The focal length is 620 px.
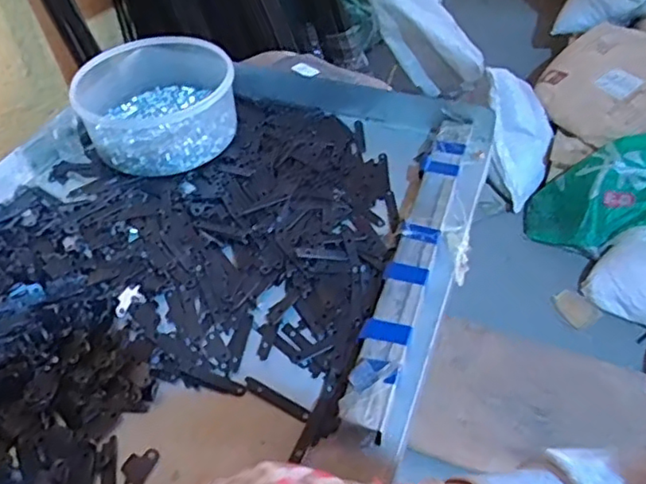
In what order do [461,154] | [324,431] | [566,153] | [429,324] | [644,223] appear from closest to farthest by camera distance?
1. [324,431]
2. [429,324]
3. [461,154]
4. [644,223]
5. [566,153]

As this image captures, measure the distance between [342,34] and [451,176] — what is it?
1.365m

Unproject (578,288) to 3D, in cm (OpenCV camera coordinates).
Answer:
(64.4, 11.6, 156.3)

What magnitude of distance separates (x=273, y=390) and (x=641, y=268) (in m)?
1.338

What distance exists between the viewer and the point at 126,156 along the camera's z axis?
1.870 ft

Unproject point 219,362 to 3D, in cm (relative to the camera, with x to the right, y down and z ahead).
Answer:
(-7.2, 8.4, 44.1)

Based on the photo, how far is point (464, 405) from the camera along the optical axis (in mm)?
1274

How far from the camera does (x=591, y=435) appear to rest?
48.33 inches

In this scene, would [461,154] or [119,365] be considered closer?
[119,365]

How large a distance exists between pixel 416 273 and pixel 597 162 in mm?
1365

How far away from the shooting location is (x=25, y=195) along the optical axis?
57.0 cm

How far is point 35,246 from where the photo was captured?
1.694 feet

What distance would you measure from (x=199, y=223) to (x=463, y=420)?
906mm

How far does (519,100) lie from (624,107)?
1.012 feet

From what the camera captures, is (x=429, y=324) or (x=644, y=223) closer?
(x=429, y=324)

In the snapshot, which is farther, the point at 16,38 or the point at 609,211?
the point at 609,211

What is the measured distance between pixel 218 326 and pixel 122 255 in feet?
0.365

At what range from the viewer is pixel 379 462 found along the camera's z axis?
0.395 meters

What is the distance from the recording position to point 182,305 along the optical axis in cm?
47.5

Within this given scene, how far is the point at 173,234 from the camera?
0.525 m

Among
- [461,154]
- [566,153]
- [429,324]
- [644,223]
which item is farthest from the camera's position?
[566,153]

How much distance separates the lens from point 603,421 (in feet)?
4.098

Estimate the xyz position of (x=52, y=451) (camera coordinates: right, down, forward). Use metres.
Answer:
(-0.170, 0.131, 0.395)
